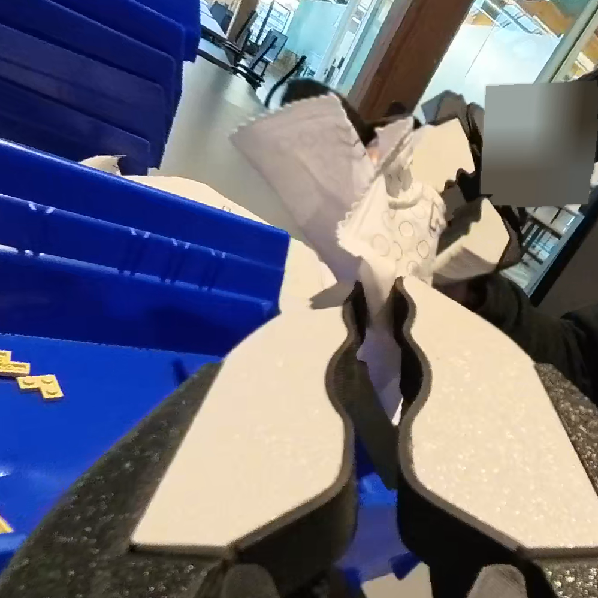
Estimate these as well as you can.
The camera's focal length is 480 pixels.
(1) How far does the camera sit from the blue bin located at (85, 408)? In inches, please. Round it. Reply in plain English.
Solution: The distance between the camera and the blue bin located at (85, 408) comes out to 11 inches.
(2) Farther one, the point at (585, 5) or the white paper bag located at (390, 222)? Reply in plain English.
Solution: Of the point at (585, 5) and the white paper bag located at (390, 222), the one farther from the camera is the point at (585, 5).
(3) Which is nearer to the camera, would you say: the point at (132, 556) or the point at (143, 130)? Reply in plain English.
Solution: Of the point at (132, 556) and the point at (143, 130), the lower depth value goes to the point at (132, 556).
